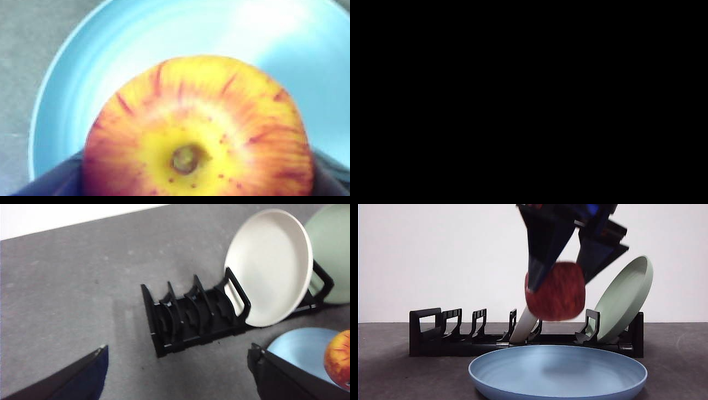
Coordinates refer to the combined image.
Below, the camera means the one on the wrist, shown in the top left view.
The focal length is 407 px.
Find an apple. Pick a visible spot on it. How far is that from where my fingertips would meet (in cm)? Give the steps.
Where the fingertips would meet: pixel (199, 157), depth ≈ 13.4 cm
Apple: pixel (197, 171), depth ≈ 10.9 cm
Ahead = object depth − fingertip depth = 10.9 − 13.4 = -2.5 cm
Right of the fingertips ≈ 0.0 cm
Down from the fingertips ≈ -0.1 cm
Straight-line distance = √(ahead² + right² + down²) = √((-2.5)² + 0.0² + (-0.1)²) = 2.5 cm
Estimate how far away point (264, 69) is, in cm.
24.5
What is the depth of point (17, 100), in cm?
25.0
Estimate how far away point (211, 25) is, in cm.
24.5
